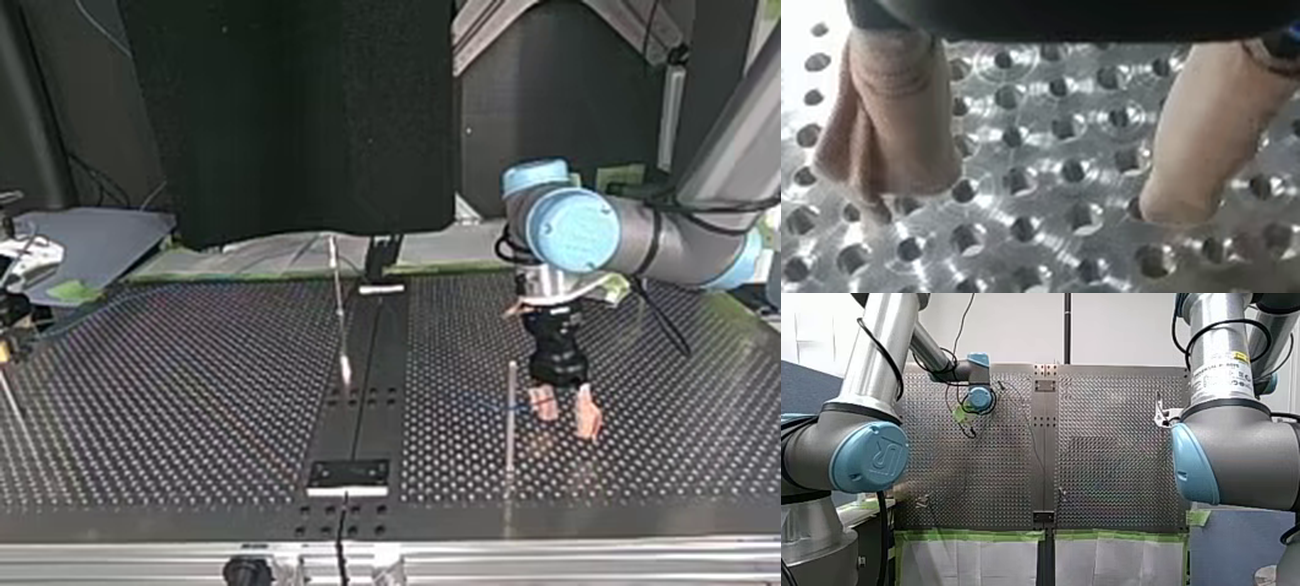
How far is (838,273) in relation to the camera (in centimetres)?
19.3

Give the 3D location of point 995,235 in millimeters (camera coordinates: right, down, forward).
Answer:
(-11, 21, 192)

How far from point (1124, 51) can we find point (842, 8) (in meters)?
0.092

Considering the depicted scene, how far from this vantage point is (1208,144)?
14.2cm

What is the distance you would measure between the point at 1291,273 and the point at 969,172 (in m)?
0.080

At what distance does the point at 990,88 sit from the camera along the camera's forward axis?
22.0 cm

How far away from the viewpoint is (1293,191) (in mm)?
187

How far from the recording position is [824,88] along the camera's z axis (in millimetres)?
230

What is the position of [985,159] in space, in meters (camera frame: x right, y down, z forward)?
(-0.014, 0.003, 0.206)

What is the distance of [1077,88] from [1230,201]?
0.052 meters

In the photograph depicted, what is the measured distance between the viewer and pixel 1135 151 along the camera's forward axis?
200mm

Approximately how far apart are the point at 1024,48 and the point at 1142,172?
0.181 ft

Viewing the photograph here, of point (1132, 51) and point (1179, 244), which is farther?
point (1132, 51)

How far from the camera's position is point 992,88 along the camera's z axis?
0.220 m

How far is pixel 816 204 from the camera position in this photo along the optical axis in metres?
0.206

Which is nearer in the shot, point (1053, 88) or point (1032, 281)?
point (1032, 281)

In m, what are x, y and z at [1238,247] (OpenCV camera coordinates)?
(0.044, 0.022, 0.180)

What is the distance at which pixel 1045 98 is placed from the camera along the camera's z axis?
215 millimetres

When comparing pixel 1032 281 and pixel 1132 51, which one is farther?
pixel 1132 51

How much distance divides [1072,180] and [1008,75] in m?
0.041

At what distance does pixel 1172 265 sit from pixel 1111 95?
0.170ft
